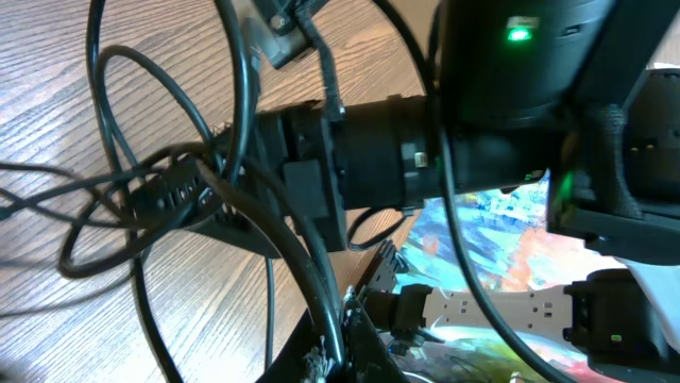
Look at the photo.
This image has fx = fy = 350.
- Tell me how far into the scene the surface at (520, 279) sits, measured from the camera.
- 115.3 cm
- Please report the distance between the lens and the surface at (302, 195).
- 15.1 cm
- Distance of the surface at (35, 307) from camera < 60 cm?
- yep
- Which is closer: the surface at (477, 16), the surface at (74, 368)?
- the surface at (477, 16)
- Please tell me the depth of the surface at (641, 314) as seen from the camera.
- 30.4 cm
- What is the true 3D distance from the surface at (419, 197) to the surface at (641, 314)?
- 28.2 cm
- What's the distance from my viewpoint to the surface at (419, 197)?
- 17.5 cm
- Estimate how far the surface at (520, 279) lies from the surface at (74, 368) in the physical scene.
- 119.8 cm
